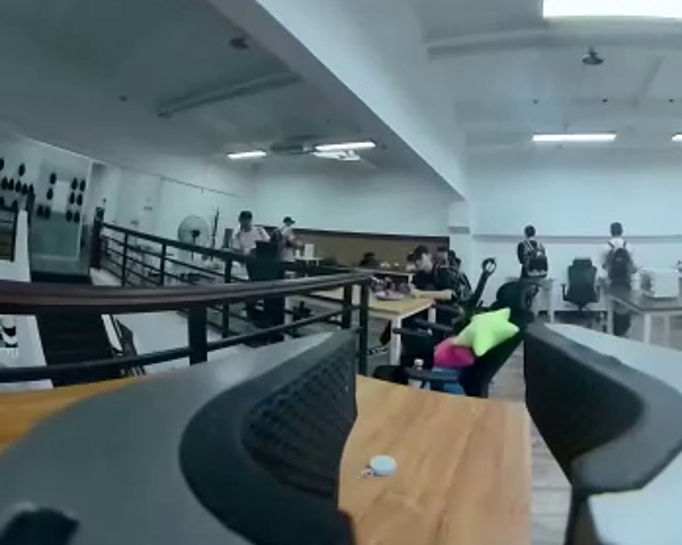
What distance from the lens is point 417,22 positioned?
7.132 ft

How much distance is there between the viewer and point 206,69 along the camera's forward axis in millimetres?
3643

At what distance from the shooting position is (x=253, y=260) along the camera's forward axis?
2800 mm

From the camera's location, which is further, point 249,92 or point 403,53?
point 249,92

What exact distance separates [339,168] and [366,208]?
1043 millimetres

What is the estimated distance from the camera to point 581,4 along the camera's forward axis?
850 mm

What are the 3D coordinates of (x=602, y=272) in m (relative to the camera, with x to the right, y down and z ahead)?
(4.173, 0.274, 3.662)

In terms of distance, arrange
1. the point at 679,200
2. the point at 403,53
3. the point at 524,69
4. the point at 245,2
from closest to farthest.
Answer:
the point at 245,2, the point at 403,53, the point at 524,69, the point at 679,200

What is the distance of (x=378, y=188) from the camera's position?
5.633 meters

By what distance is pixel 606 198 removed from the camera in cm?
347.7

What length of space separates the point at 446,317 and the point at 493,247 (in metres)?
2.769

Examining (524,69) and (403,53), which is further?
(524,69)

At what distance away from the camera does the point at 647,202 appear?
307.7 centimetres

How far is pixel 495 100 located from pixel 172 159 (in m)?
5.916

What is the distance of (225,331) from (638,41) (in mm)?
4986

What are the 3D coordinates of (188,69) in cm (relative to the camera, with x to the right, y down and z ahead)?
(-245.4, -273.5, 368.6)

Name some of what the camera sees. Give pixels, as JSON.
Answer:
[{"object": "tape measure", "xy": [378, 465]}]

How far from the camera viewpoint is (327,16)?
4.061 ft
